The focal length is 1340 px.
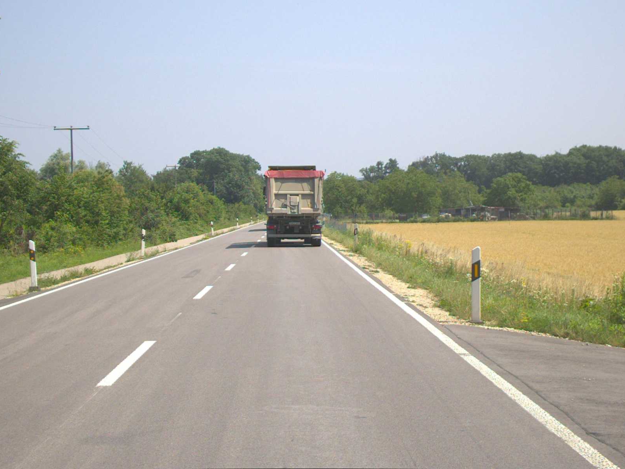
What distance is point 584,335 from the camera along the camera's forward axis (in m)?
17.0

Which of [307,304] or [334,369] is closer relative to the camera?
[334,369]

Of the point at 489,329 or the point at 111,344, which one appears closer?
the point at 111,344

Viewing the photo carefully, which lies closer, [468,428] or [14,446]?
[14,446]

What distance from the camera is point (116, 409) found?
33.9ft

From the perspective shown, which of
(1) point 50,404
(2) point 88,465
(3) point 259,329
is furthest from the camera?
(3) point 259,329

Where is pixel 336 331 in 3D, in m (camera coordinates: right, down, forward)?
(0.31, 1.22, 16.99)

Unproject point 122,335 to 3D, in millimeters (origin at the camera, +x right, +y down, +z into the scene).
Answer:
(-2390, 1254, 16808)

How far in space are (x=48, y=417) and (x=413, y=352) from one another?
5.50 meters

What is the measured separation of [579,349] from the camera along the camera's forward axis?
15481mm

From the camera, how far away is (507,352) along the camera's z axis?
14477mm

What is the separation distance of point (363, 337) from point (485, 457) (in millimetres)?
7661

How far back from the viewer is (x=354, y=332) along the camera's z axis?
1696 centimetres

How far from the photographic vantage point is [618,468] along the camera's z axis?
8.05 metres

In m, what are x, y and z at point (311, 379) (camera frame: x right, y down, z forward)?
(-0.01, 1.30, 12.06)

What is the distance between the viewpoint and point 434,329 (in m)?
17.3

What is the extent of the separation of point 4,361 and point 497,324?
24.4 feet

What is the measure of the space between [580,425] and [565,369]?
357 centimetres

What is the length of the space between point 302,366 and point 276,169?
45718 mm

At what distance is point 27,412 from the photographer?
10.2 m

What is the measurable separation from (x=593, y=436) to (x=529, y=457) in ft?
3.10

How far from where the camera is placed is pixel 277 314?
64.1 feet

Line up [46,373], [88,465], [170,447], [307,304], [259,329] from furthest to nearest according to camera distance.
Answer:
[307,304] > [259,329] > [46,373] > [170,447] > [88,465]
